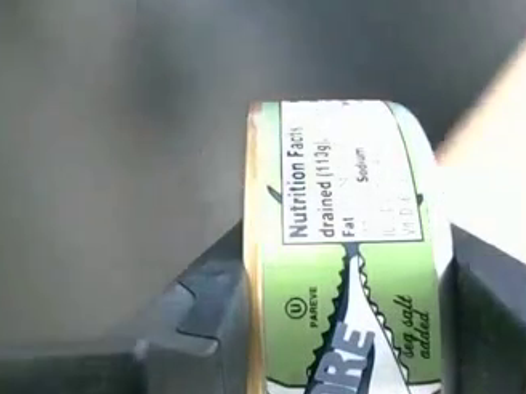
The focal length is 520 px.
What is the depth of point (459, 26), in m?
0.431
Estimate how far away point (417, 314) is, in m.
0.079
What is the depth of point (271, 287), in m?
0.080
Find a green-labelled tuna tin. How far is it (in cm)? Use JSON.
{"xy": [345, 233], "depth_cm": 8.3}
